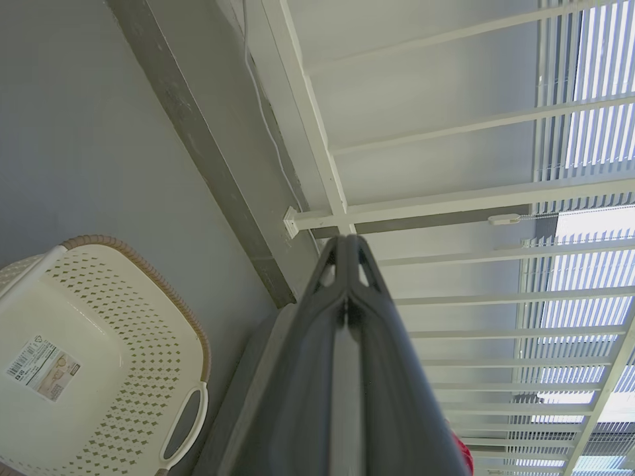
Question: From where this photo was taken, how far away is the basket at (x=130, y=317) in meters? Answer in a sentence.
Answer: The distance from the camera to the basket at (x=130, y=317) is 0.483 meters.

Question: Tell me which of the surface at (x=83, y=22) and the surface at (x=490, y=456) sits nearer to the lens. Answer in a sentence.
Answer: Between the surface at (x=83, y=22) and the surface at (x=490, y=456), the one that comes first in depth is the surface at (x=83, y=22).

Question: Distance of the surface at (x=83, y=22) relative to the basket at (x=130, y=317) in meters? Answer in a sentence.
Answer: distance from the basket at (x=130, y=317) to the surface at (x=83, y=22) is roughly 0.471 meters

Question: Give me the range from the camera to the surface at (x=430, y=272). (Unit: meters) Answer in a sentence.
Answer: Along the camera's viewing axis, the surface at (x=430, y=272) is 1.086 meters out.

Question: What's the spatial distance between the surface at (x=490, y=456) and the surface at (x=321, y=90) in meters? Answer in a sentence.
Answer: A string stretched from the surface at (x=490, y=456) to the surface at (x=321, y=90) would measure 2.180 meters.

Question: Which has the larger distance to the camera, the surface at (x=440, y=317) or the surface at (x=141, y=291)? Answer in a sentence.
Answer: Out of the surface at (x=440, y=317) and the surface at (x=141, y=291), the one further from the camera is the surface at (x=440, y=317).

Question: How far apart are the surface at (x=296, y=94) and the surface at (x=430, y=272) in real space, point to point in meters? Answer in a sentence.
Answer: The 3D distance between the surface at (x=296, y=94) and the surface at (x=430, y=272) comes to 0.723 meters.

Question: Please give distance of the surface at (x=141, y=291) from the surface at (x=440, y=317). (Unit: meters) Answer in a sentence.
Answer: Going straight from the surface at (x=141, y=291) to the surface at (x=440, y=317) covers 1.043 meters.

